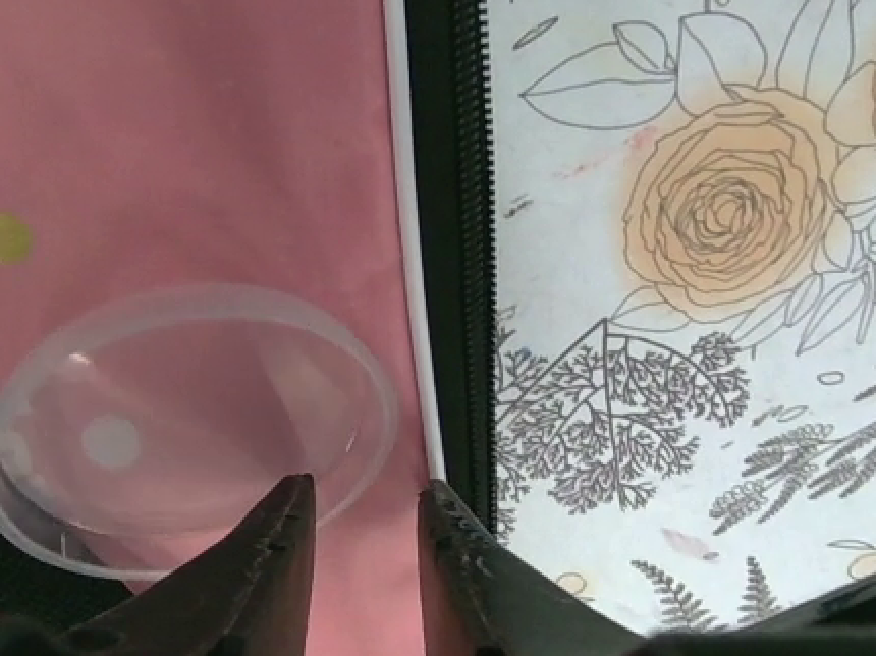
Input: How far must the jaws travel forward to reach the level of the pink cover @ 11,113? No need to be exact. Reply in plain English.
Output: For the fingertips to be even with the pink cover @ 11,113, the arm must advance 2cm.
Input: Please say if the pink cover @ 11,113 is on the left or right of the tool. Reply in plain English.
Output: Relative to the end effector, the pink cover @ 11,113 falls on the left.
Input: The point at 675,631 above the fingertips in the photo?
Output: No.
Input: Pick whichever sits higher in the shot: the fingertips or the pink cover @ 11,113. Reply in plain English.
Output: In the shot, the pink cover @ 11,113 appears higher than the fingertips.
